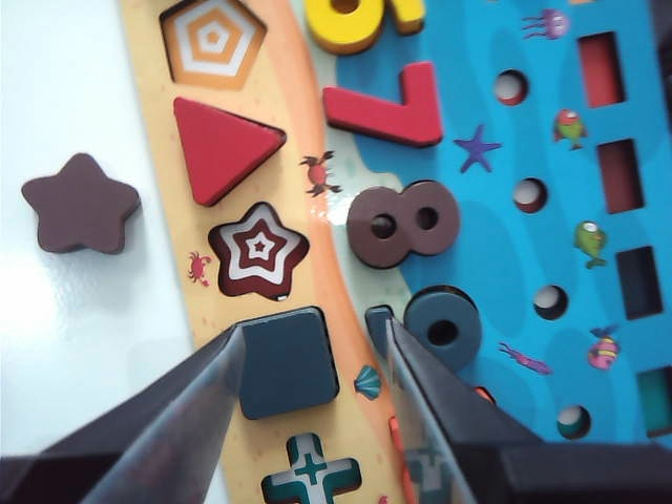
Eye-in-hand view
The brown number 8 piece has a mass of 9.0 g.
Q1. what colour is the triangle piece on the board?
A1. The triangle piece is red.

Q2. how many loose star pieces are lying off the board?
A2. There is one loose star piece off the board.

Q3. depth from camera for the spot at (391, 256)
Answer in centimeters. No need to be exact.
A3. 15

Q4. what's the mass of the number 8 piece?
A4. The number 8 piece has a mass of 9.0 g.

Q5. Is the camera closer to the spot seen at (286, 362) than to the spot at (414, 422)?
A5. no

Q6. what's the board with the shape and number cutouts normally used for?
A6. It's a puzzle toy for kids to learn shapes and numbers by fitting pieces into matching slots.

